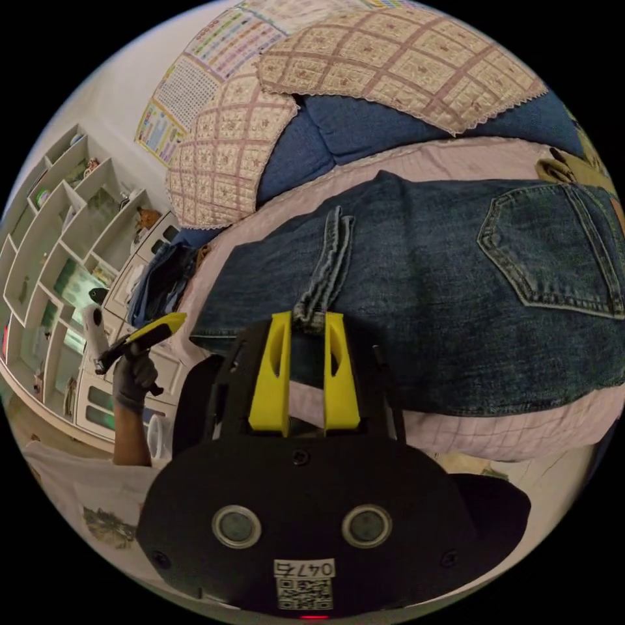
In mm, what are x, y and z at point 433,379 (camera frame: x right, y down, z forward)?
(134, 71, 168)

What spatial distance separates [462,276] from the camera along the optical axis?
0.19 m

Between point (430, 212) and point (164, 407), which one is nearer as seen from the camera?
point (430, 212)

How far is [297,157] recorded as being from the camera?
675mm

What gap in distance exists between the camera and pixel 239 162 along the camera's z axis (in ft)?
2.38

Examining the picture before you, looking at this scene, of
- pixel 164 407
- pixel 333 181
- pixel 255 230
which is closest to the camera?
pixel 333 181

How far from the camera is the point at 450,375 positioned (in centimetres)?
15.9

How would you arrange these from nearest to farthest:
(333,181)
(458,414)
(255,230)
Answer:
(458,414) < (333,181) < (255,230)

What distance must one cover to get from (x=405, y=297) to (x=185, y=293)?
3.814 feet

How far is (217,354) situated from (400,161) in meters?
0.81

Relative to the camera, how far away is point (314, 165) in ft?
2.31

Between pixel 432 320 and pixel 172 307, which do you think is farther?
pixel 172 307

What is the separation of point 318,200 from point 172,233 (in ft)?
7.03

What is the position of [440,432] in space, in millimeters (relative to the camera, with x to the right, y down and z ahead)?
(153, 140, 159)

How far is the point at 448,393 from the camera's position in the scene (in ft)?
0.51

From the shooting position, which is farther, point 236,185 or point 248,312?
point 236,185

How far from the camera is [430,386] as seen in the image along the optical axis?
16.8cm

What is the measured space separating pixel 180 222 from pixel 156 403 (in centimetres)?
196.9

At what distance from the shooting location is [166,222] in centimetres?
163.3

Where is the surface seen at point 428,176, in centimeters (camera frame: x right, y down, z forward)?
(30.6, -35.9, 33.8)

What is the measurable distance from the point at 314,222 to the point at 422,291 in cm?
32.4

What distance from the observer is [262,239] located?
0.65 meters

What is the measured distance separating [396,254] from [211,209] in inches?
48.94
